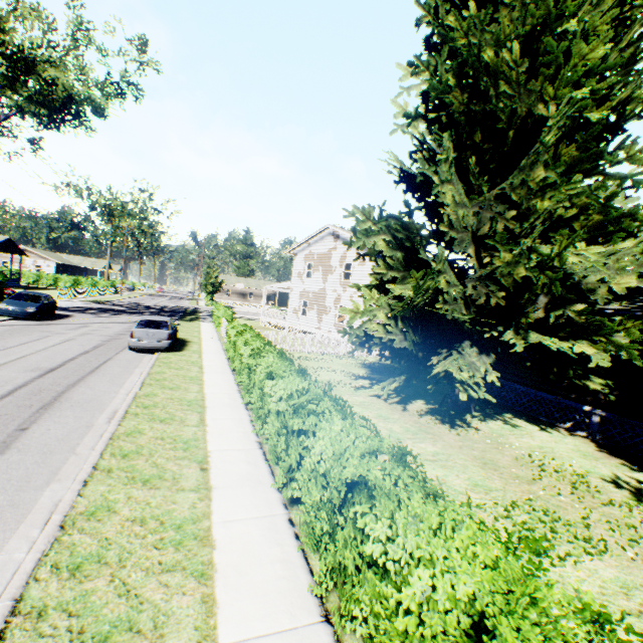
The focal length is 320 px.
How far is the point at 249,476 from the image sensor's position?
19.9 feet

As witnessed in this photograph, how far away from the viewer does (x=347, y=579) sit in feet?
11.1

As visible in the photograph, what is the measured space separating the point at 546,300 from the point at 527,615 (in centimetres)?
919

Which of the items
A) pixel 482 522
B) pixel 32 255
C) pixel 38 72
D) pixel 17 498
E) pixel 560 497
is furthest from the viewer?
pixel 32 255

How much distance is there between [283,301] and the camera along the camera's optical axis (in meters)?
76.4

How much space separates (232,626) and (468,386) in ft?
37.1

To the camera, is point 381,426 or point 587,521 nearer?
point 587,521

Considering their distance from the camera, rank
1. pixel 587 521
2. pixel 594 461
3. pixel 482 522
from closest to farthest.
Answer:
pixel 482 522 < pixel 587 521 < pixel 594 461

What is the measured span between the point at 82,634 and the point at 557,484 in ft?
29.6

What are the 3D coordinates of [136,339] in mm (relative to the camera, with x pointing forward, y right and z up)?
(14930, -8608, -816)

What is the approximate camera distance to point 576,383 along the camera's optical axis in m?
10.7

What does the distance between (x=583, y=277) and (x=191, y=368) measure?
13.9 meters

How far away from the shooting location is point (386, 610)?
278 cm

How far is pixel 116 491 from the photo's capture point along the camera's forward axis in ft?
16.9

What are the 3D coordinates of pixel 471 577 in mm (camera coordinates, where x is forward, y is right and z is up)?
(2279, 1065, -1813)

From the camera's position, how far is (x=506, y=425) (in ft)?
37.8

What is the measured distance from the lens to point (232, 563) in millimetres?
4094

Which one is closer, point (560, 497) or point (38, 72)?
point (560, 497)

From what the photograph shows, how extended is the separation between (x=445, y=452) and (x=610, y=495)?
355 cm

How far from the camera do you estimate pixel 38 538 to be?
4227 millimetres

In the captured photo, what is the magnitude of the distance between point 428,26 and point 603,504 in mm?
15232

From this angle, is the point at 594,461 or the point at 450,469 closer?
the point at 450,469

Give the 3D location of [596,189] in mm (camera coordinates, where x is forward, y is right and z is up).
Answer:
(8539, 7298, 3509)
